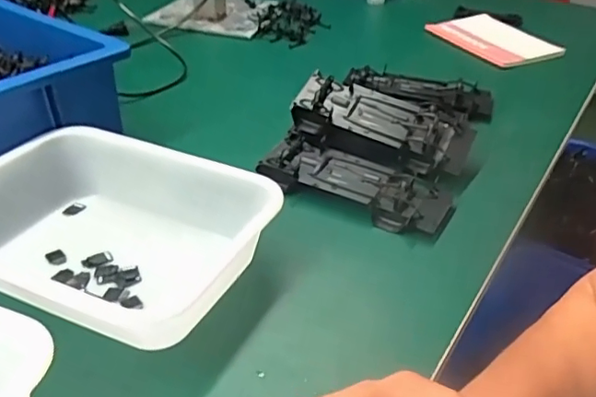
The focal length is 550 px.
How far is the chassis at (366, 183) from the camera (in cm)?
55.4
